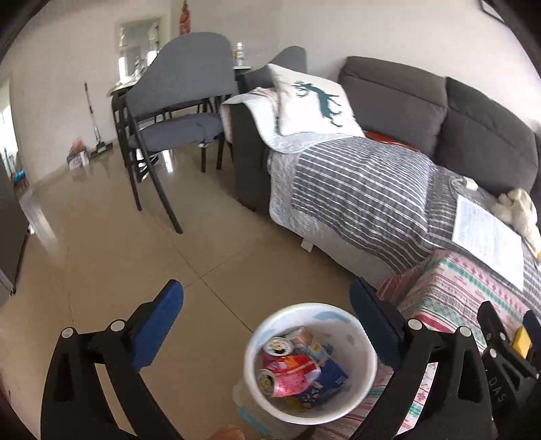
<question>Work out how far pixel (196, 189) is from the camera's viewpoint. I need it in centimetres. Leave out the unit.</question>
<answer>114.9</answer>
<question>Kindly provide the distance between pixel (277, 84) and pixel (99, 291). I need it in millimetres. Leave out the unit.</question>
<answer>1075</answer>
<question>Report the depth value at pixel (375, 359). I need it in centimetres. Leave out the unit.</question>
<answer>21.9</answer>
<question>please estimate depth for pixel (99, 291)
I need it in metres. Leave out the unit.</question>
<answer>0.611</answer>
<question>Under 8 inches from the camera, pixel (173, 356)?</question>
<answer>nope</answer>
